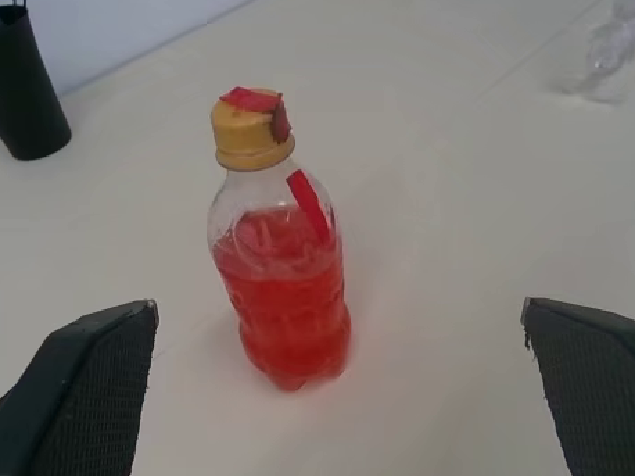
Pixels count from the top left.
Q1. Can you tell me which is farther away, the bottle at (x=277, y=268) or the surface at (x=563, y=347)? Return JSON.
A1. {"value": "bottle at (x=277, y=268)"}

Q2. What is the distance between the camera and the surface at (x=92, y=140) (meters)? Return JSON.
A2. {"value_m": 0.494}

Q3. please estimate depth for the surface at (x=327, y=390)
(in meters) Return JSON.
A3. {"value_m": 0.277}

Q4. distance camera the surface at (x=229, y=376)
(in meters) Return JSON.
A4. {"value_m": 0.289}

